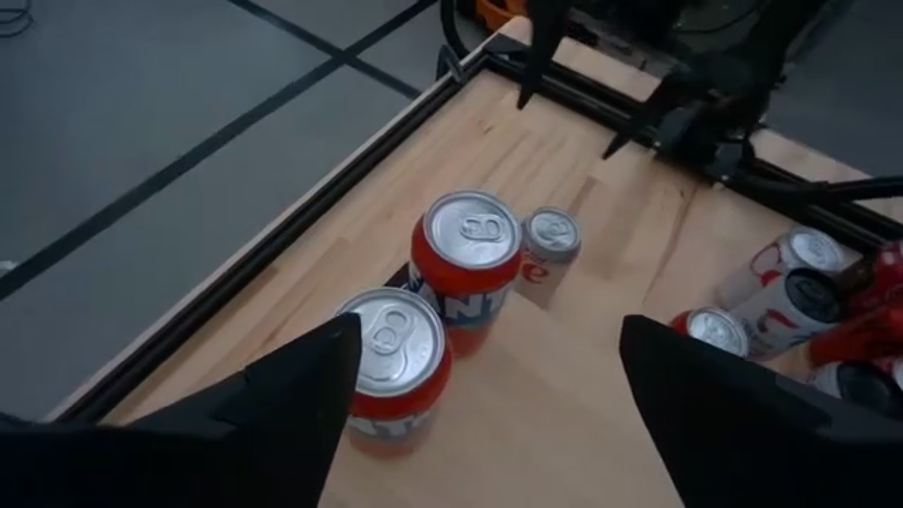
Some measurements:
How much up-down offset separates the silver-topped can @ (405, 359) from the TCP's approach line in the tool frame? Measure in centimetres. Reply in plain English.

From the hand camera's perspective, the silver-topped can @ (405, 359) is offset from the gripper centerline by 5.8 centimetres down.

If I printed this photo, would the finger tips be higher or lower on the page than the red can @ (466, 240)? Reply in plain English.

In the photo, the finger tips appear lower than the red can @ (466, 240).

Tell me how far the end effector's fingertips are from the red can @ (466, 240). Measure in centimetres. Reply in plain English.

The red can @ (466, 240) sits 14.0 centimetres from the gripper's fingertips.

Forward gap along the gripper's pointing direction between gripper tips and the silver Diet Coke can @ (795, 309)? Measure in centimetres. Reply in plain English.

Along the tool axis, the silver Diet Coke can @ (795, 309) sits beyond the tool tip by 25.7 centimetres.

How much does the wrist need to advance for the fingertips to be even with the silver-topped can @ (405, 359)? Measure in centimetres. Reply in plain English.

Moving straight along its axis, the tool tip reaches the level of the silver-topped can @ (405, 359) after 8.2 centimetres.

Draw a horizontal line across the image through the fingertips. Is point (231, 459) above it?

No.

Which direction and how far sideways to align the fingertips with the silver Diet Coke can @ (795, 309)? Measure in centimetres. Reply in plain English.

Lining my fingers up with the silver Diet Coke can @ (795, 309) takes a sideways move of 28.4 centimetres to the right.

